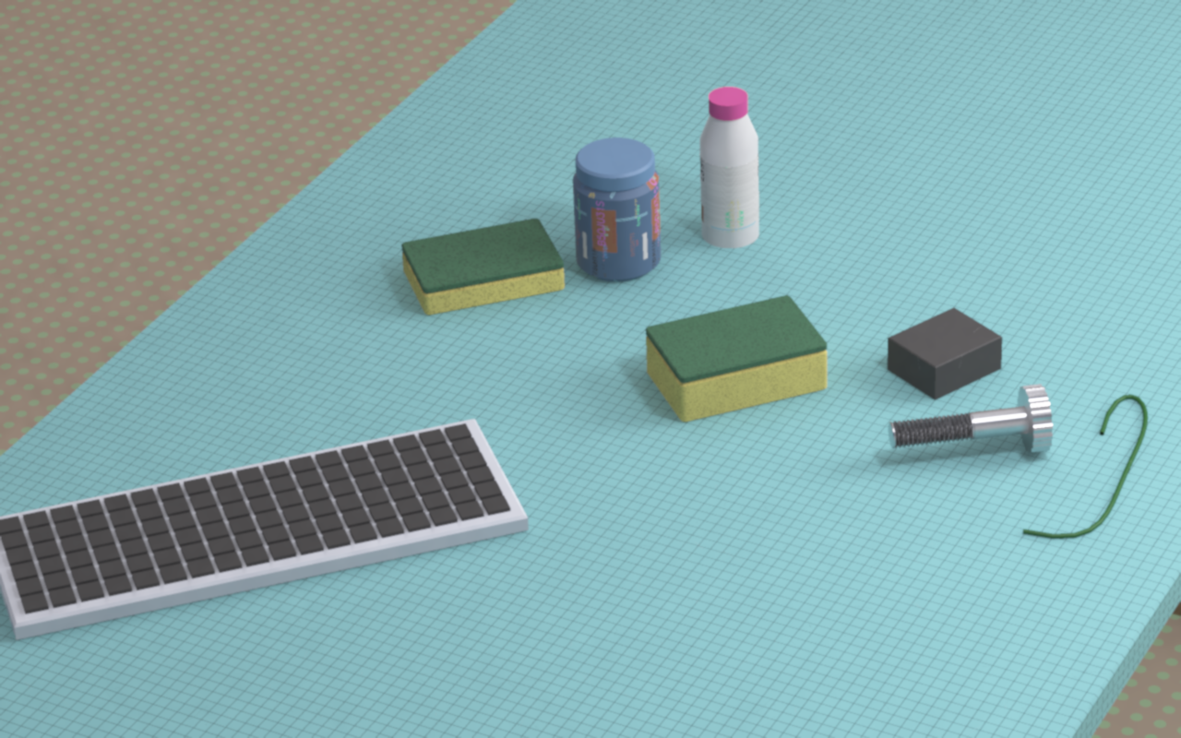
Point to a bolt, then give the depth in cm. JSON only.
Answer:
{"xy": [984, 424], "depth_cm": 262.6}

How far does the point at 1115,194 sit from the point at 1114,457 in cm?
36.4

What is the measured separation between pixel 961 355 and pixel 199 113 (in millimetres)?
2256

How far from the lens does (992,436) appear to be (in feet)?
8.64

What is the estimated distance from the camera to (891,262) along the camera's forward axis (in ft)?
9.41

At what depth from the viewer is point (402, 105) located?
3101 millimetres

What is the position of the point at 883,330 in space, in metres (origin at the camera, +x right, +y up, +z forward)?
(0.218, 0.028, 2.787)

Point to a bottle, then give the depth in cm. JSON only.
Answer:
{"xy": [729, 172], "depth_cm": 285.5}

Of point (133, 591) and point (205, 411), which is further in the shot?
point (205, 411)

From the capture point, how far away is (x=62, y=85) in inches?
191.99

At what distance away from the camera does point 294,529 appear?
2.57 metres

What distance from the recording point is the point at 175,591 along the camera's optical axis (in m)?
2.52

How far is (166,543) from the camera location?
100.89 inches

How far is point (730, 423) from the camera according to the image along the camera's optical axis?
105.94 inches

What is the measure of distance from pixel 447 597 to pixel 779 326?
14.02 inches

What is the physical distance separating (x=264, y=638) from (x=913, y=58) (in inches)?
36.12

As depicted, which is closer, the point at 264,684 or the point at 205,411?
the point at 264,684

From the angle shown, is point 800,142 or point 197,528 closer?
point 197,528

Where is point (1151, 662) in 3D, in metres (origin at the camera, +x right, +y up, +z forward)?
(0.566, -0.296, 3.779)
